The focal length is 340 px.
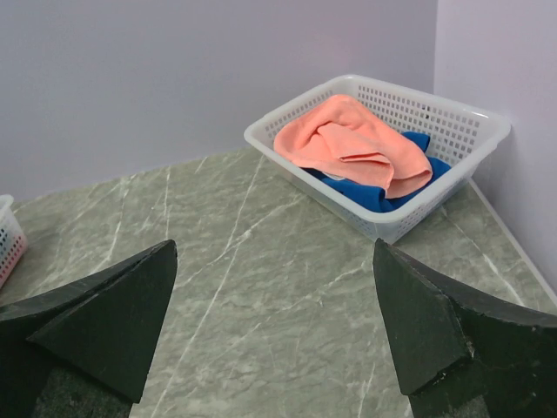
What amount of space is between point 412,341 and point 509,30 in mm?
476

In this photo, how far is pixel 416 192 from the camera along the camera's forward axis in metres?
0.528

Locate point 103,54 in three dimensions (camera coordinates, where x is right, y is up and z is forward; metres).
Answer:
(-0.341, 0.287, 0.633)

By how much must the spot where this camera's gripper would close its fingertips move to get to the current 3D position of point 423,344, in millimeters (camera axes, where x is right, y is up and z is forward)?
(44, -20, -55)

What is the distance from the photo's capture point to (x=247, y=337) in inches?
17.27

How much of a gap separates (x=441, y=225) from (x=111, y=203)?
0.656 meters

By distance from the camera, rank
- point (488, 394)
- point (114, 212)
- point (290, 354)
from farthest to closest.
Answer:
point (114, 212) > point (290, 354) > point (488, 394)

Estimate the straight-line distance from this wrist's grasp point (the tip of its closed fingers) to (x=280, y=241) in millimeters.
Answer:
396

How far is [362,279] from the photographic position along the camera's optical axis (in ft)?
1.512

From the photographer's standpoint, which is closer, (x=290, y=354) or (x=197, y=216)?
(x=290, y=354)

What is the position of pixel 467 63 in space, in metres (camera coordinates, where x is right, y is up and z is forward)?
(0.291, 0.230, 0.539)

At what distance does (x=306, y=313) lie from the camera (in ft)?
1.457

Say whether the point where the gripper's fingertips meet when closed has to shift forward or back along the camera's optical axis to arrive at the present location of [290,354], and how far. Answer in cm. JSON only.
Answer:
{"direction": "forward", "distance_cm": 26.0}

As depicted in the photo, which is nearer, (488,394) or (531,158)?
(488,394)

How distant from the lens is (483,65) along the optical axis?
0.496 m

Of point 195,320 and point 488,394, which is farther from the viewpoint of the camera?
point 195,320

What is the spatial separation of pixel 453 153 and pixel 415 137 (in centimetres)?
6.7

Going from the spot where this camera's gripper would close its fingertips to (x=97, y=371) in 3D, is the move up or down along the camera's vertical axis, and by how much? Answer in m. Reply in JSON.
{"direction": "down", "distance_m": 0.024}

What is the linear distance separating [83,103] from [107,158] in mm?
137

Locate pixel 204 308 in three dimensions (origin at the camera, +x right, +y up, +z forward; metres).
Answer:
(-0.115, -0.144, 0.486)

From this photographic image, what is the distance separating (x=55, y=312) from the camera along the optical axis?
0.074m

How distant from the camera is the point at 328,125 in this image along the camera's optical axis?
24.10 inches

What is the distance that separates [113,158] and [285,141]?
17.06 inches

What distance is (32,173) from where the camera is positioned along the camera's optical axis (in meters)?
0.807

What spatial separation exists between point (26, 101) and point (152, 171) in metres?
0.277

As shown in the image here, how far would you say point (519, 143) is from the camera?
44.4cm

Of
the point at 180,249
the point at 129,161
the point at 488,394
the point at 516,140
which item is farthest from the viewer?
the point at 129,161
